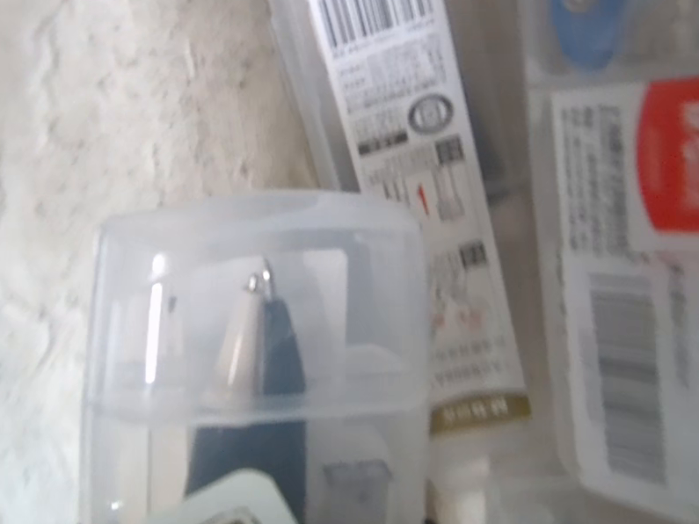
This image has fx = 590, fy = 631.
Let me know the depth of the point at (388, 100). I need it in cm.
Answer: 11.5 cm.
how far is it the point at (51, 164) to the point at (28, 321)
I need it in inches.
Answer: 1.1 in.
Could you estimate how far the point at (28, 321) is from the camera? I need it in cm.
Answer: 10.1 cm.
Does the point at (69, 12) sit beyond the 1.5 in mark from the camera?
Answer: Yes.
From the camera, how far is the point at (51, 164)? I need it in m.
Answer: 0.096 m.
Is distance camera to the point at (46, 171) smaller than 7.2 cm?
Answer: No.
